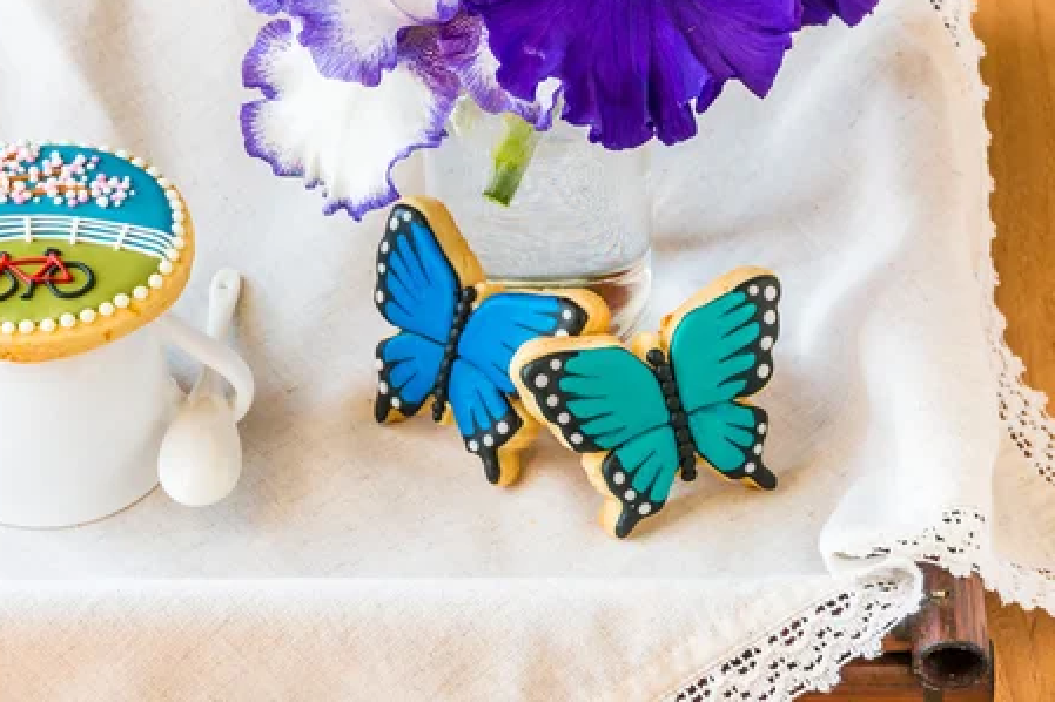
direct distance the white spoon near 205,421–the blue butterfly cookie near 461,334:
0.08 m
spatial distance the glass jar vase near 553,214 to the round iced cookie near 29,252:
0.15 m
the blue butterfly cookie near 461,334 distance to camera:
0.94 m
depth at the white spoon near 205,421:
0.94 m
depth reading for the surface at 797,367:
0.97 m
